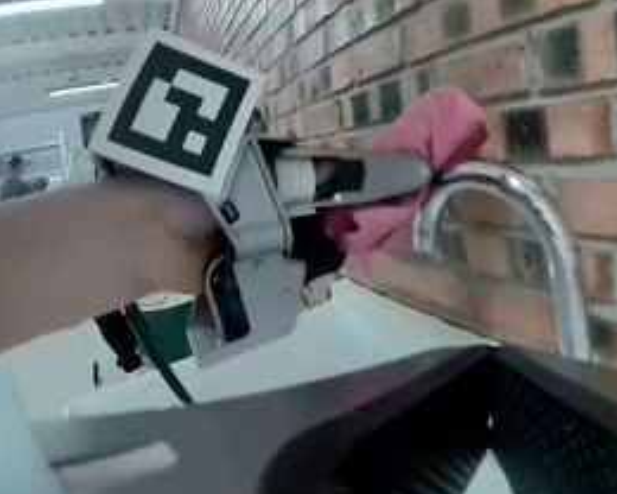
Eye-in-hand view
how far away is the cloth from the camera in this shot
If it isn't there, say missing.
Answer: 23.6 centimetres
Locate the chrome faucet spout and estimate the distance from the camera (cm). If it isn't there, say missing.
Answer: x=558, y=255, 18.0 centimetres
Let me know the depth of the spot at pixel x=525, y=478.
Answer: 8.4 centimetres
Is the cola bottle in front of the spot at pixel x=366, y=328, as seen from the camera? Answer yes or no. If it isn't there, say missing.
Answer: missing
